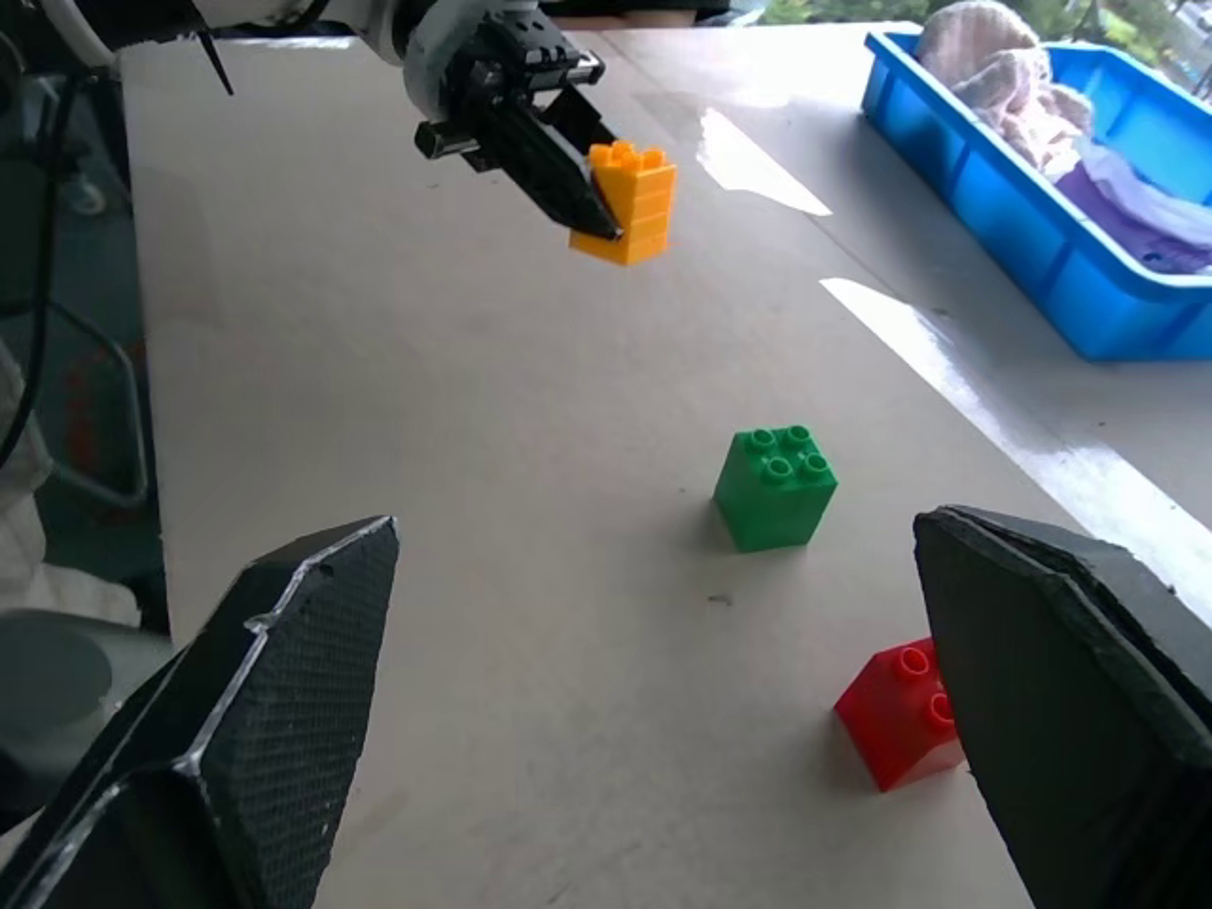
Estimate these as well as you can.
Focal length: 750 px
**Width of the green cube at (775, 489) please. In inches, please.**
1.9 inches.

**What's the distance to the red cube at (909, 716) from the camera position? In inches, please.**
8.5 inches.

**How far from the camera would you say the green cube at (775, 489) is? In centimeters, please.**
26.9 centimeters.

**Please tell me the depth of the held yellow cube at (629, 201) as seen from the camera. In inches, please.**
11.2 inches.

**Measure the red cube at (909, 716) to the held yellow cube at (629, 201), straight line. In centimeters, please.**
20.2 centimeters.

